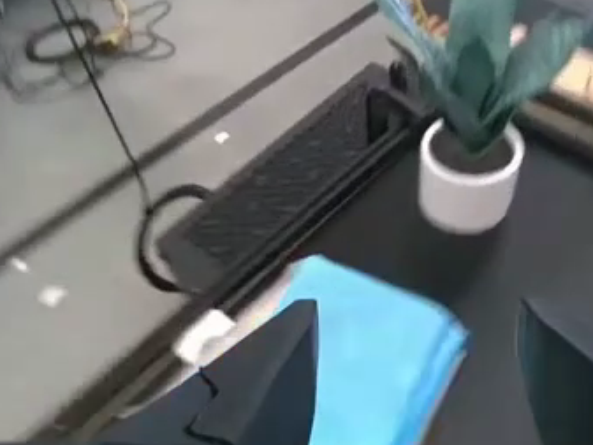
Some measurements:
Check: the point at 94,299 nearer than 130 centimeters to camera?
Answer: no
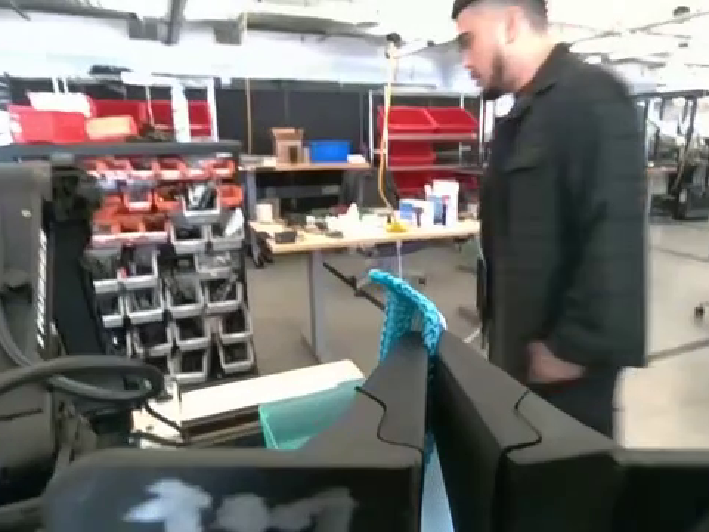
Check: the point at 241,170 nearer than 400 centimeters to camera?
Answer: yes
